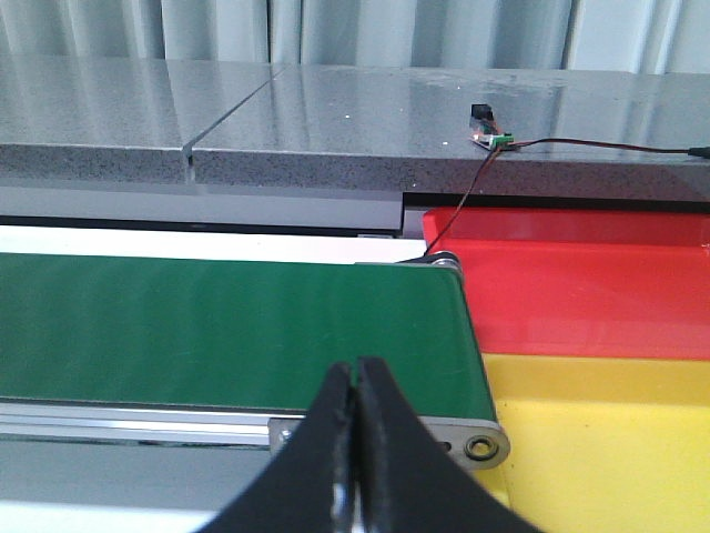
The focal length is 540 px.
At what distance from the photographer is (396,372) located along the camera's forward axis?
29.1 cm

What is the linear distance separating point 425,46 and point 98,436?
1076mm

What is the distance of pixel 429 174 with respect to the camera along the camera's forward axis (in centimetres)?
55.6

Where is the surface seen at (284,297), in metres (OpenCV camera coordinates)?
(-0.043, 0.028, 0.354)

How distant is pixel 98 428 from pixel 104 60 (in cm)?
97.4

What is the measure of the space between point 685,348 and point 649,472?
152 millimetres

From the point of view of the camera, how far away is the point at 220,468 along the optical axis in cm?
31.5

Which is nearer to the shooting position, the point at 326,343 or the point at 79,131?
the point at 326,343

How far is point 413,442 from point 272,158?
0.50 metres

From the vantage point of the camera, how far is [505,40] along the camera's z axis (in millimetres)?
1140

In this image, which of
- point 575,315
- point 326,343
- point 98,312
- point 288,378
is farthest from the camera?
point 575,315

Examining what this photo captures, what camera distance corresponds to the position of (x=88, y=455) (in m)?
0.31

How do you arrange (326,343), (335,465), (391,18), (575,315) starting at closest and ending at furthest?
(335,465) → (326,343) → (575,315) → (391,18)

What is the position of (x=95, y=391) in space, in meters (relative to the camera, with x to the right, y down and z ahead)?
(-0.128, 0.069, 0.276)

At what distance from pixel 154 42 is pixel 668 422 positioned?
3.858ft

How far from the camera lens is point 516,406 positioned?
1.206ft

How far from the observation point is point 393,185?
56.5cm

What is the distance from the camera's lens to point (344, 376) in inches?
4.12

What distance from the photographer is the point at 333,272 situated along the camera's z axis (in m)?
0.38

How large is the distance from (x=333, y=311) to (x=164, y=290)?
4.48 inches

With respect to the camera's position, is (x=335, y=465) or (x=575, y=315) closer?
(x=335, y=465)

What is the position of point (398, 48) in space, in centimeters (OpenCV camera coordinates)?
(9.9, -43.1, 115.2)

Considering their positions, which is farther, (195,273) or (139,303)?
(195,273)
